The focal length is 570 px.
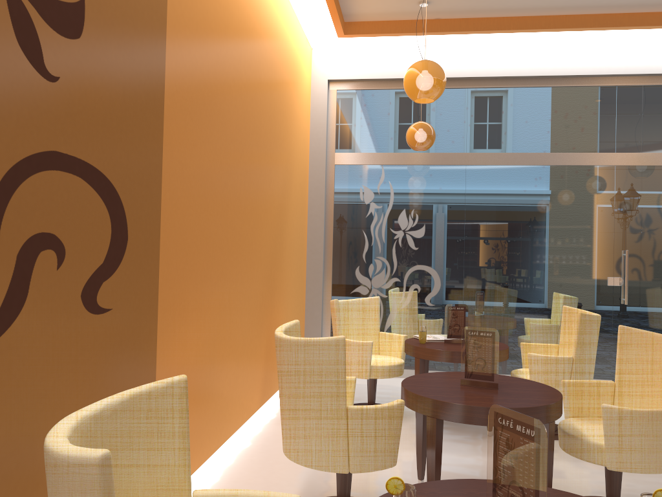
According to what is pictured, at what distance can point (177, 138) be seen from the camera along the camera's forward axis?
3.02m

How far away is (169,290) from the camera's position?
2.96 meters

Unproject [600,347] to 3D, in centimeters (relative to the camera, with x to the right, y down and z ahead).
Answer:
(302, 111, 642)

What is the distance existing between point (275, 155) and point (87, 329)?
10.4 feet

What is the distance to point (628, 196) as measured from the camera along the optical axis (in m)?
6.41

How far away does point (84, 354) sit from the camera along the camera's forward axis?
2206 millimetres

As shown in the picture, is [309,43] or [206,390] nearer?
[206,390]

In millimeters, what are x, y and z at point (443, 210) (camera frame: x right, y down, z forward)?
(1316, -441, 6689)

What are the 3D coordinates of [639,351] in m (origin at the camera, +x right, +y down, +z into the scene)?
(1.84, 0.62, 3.42)

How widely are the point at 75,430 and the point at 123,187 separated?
4.45ft

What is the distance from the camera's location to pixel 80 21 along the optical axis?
6.98ft

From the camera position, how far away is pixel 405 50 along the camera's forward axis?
6703mm

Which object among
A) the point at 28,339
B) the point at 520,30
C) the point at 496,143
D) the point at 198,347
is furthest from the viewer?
the point at 496,143

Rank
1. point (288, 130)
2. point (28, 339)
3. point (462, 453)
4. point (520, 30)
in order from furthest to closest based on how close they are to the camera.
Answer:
1. point (520, 30)
2. point (288, 130)
3. point (462, 453)
4. point (28, 339)

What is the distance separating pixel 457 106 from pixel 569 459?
13.5 feet

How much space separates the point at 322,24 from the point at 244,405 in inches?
159

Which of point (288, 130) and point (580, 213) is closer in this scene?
point (288, 130)

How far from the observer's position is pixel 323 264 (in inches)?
269

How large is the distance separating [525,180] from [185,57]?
4.61 meters

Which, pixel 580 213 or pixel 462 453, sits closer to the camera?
pixel 462 453

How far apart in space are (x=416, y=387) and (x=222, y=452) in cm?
164

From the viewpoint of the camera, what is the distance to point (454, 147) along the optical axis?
6.69 metres

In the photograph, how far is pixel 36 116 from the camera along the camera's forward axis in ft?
6.21
